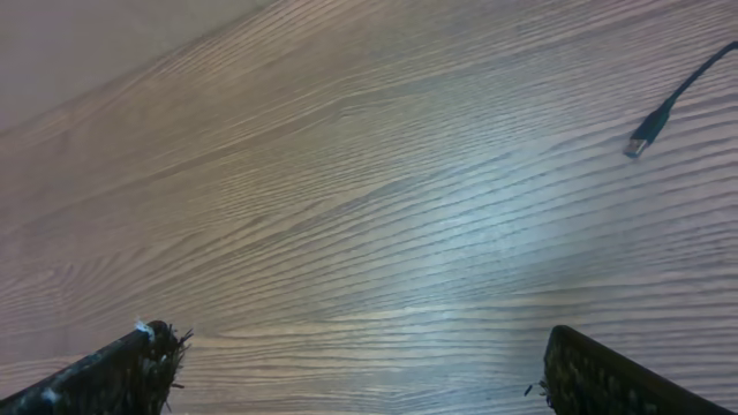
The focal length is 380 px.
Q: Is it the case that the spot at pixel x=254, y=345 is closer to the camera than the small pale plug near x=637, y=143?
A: No
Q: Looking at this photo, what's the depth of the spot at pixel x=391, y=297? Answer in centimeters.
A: The depth is 35.2 centimeters.
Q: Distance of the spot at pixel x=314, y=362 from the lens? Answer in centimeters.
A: Estimated at 37.3 centimeters.
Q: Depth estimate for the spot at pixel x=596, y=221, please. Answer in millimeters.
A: It's about 298 millimeters away.
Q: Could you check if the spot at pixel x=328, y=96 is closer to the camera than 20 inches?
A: Yes
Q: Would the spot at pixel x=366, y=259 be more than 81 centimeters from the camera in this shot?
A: No
